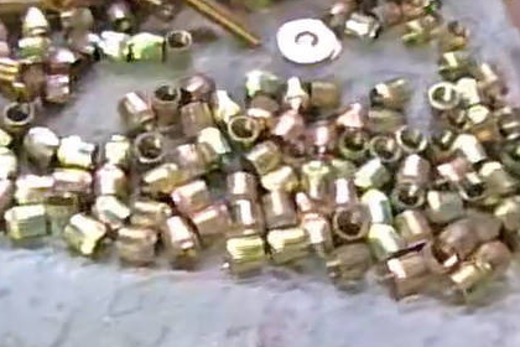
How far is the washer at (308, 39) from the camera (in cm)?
32.7
